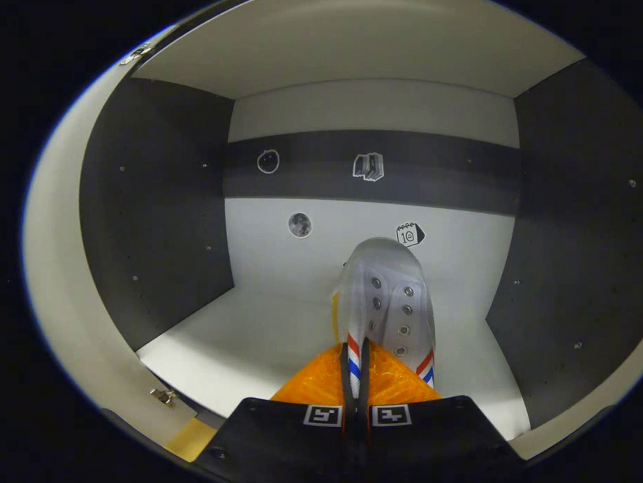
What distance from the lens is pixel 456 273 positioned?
29.0 centimetres

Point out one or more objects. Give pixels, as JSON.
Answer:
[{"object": "grey shoe cabinet", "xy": [151, 224]}]

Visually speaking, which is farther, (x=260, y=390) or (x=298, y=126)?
(x=298, y=126)

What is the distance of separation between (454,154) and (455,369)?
1.076 ft

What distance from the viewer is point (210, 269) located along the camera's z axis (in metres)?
0.378

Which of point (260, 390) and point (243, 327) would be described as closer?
point (260, 390)

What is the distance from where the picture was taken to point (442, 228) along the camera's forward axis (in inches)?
11.17

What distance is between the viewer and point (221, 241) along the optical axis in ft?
1.326

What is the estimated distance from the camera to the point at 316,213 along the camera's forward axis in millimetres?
343

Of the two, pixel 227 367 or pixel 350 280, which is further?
pixel 227 367

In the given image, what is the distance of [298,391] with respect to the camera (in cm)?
8.1

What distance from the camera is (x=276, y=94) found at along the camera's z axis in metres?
0.311

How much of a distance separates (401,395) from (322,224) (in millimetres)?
295

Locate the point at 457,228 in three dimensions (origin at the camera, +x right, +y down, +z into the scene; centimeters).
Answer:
(19.3, -2.2, 27.5)

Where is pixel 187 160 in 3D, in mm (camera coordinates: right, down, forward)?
(-221, -147, 289)

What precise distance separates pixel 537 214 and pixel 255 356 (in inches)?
16.38

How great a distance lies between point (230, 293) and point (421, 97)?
0.523 meters

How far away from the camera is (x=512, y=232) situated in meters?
0.240
